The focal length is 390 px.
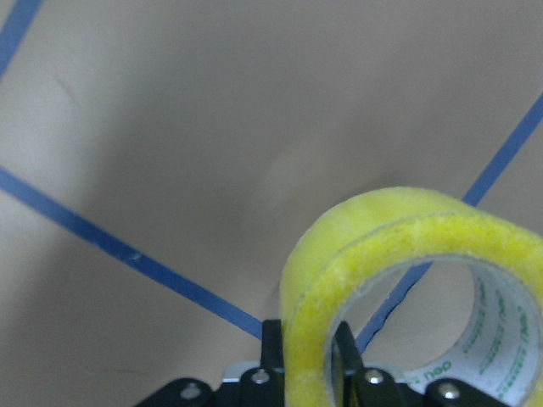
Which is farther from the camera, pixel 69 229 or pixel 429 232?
pixel 69 229

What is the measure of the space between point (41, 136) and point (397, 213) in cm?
21.3

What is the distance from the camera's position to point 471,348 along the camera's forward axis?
194 millimetres

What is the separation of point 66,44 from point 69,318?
0.576ft

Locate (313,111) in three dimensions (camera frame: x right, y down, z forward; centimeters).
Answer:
(2.5, -6.0, 25.7)

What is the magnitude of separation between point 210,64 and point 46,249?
0.158 metres

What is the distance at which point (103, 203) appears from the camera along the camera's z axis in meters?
0.251

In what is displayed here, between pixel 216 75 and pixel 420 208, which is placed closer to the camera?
pixel 420 208

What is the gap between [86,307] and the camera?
0.867ft

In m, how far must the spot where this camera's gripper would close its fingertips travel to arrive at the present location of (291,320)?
0.027

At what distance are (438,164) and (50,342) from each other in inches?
11.57

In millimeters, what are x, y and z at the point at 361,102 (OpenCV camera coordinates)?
(57, -66, 259)

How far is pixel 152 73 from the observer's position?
0.240m

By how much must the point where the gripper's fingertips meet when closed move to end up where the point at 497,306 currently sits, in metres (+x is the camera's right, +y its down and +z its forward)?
(0.091, -0.011, 0.020)

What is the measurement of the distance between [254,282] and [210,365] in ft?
0.234

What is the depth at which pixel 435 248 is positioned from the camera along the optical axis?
132 millimetres

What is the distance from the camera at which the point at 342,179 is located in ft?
0.880

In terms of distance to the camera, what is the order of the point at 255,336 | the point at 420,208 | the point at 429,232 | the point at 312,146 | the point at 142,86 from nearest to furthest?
the point at 429,232, the point at 420,208, the point at 142,86, the point at 312,146, the point at 255,336

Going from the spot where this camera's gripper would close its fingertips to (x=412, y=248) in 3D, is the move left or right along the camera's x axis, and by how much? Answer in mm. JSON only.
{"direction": "right", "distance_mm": 34}

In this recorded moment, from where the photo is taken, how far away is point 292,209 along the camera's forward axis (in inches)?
10.56

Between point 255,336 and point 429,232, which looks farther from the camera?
point 255,336

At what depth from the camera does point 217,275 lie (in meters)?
0.271

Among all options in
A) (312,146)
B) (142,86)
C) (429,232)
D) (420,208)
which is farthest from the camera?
(312,146)

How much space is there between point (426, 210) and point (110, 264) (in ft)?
0.669

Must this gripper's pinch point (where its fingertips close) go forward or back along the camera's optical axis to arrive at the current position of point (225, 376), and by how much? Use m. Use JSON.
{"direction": "back", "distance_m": 0.038}

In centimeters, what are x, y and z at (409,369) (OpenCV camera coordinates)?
(10.6, 13.2, 31.0)

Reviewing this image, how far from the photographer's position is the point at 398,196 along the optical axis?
0.199 m
